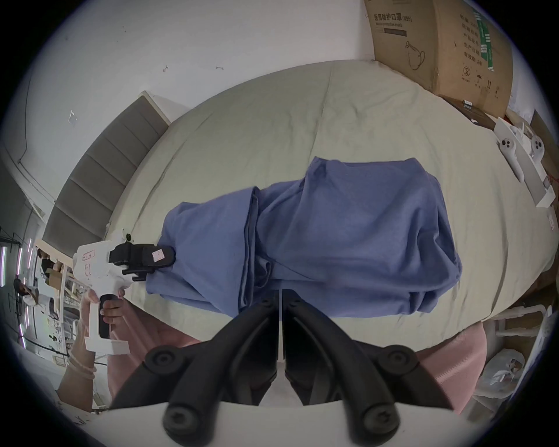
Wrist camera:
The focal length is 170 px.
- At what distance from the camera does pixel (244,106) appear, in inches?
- 19 in or so.
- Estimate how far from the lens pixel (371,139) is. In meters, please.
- Maybe 0.23 m.
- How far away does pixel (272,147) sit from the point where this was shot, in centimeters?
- It's about 30 cm away.
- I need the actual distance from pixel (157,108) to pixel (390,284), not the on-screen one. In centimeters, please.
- ~153 cm
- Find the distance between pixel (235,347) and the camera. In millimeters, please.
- Maybe 50 mm.
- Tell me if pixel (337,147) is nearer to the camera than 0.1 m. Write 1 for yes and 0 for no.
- 0
